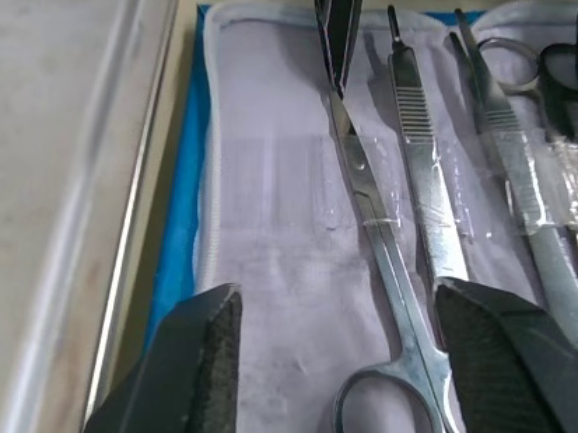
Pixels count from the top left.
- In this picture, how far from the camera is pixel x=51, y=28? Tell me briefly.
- Roughly 0.21 m from the viewpoint.
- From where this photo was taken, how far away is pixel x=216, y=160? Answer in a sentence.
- Pixel x=216, y=160 sits about 0.16 m away.
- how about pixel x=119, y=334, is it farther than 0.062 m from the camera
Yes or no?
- Yes
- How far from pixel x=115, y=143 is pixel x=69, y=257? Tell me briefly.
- Best guess: 0.03 m.
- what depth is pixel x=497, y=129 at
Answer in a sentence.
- It's roughly 0.17 m from the lens.
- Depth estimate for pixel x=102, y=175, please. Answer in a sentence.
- I'd estimate 0.15 m.
